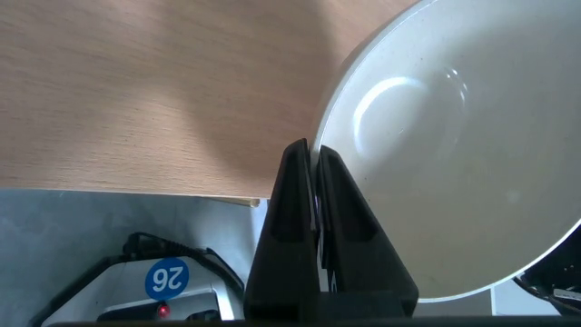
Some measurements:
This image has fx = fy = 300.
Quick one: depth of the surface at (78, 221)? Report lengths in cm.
Approximately 72.0cm
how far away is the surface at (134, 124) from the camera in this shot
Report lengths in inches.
Approximately 5.5in
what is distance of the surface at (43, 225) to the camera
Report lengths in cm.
Approximately 67.7cm
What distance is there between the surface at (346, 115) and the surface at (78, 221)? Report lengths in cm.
Approximately 79.6cm
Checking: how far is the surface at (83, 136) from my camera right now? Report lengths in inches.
Approximately 5.0in
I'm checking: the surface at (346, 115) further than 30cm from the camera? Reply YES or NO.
NO
